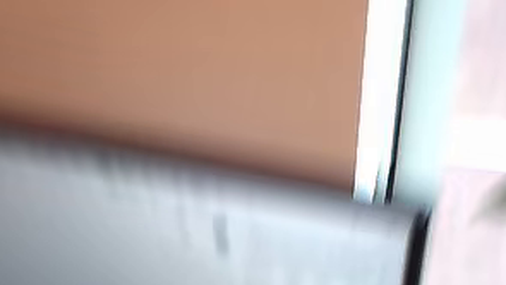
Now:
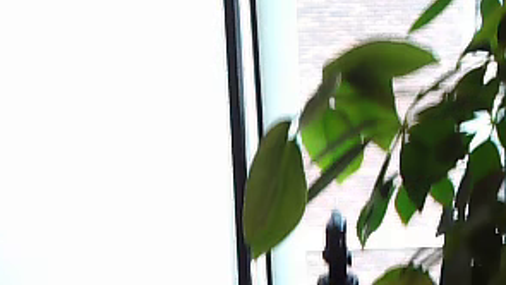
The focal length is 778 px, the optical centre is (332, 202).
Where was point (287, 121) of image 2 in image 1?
out of view
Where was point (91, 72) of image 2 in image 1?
out of view
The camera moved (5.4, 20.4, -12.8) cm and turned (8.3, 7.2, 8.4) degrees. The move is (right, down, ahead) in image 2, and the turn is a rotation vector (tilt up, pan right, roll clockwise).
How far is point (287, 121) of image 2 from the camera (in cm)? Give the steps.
Same point in image 1: out of view, so can't triangulate
Depth ≈ 44.9 cm
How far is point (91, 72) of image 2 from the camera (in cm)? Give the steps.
Same point in image 1: out of view, so can't triangulate
Depth ≈ 40.1 cm
